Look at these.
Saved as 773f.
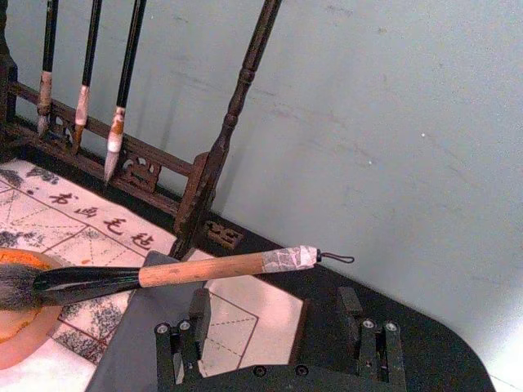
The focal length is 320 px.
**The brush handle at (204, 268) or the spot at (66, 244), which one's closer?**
The brush handle at (204, 268).

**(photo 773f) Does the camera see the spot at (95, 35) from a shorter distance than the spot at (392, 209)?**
Yes.

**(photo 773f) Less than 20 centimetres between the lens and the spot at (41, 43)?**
No.

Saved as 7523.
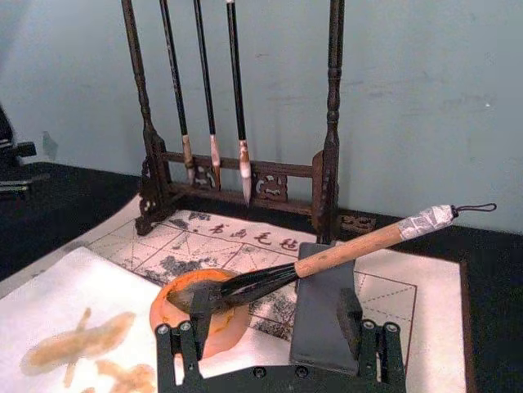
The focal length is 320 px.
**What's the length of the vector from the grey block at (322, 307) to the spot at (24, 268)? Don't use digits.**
Thirty-nine centimetres.

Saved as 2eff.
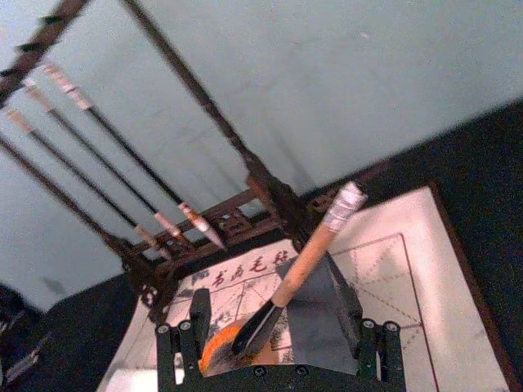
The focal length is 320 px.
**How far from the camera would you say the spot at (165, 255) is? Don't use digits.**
Forty-three centimetres.

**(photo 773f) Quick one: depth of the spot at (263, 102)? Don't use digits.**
Forty centimetres.

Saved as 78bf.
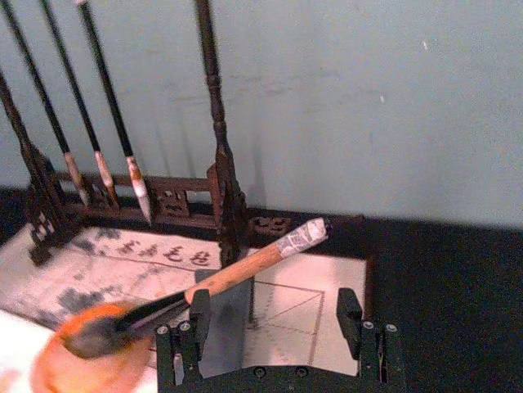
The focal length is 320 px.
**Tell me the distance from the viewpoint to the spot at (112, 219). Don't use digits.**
Forty-eight centimetres.

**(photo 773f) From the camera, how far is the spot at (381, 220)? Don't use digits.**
Forty-one centimetres.

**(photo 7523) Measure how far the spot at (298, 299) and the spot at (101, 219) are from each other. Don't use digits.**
Forty centimetres.

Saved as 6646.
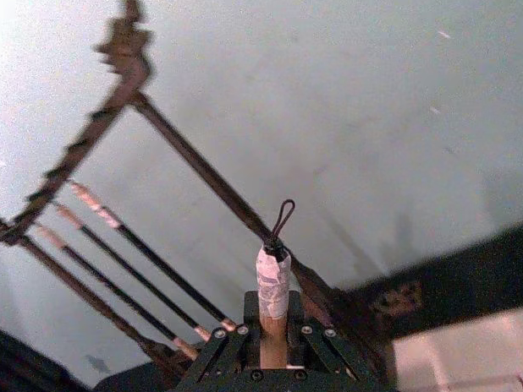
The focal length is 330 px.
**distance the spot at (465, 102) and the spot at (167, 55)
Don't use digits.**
Twenty-eight centimetres.

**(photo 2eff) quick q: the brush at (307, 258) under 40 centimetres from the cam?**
Yes.

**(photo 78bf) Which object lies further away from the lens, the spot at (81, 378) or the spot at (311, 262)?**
The spot at (311, 262).

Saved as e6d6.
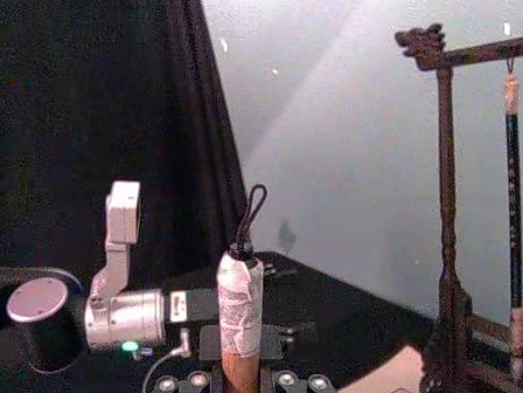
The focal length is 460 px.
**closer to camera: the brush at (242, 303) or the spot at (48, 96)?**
The brush at (242, 303).

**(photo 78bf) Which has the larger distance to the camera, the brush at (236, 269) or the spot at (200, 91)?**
The spot at (200, 91).

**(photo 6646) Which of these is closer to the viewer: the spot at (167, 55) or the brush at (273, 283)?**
The brush at (273, 283).

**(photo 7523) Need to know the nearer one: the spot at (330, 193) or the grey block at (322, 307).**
The grey block at (322, 307).

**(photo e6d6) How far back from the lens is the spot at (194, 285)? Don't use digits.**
Ninety centimetres.

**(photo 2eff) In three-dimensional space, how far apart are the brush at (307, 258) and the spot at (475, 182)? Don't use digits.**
Twenty-one centimetres.

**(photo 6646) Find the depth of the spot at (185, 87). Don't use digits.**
Thirty-five centimetres.

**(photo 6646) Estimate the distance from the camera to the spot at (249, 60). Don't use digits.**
Thirty-two centimetres.

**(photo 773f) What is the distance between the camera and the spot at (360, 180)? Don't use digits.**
Forty centimetres.

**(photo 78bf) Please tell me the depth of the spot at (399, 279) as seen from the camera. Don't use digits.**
Thirty-three centimetres.

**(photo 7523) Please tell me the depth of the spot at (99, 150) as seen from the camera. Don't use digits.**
Seventy-two centimetres.

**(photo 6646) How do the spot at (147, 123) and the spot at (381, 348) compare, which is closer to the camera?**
The spot at (381, 348).

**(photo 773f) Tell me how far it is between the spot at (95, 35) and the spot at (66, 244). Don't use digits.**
Nineteen centimetres.

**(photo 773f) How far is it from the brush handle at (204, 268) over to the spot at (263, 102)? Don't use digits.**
Twenty-five centimetres.

